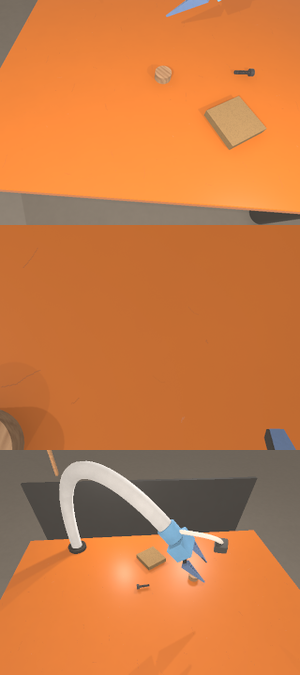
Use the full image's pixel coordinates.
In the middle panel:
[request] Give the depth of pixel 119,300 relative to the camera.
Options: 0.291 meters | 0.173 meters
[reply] 0.291 meters
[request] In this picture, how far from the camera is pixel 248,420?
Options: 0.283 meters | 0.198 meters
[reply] 0.283 meters
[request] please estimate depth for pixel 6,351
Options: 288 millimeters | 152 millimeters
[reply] 288 millimeters
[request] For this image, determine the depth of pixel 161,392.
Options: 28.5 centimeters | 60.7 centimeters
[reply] 28.5 centimeters
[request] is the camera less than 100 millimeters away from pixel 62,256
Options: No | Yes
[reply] No
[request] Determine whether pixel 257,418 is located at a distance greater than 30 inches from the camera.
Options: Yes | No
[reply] No
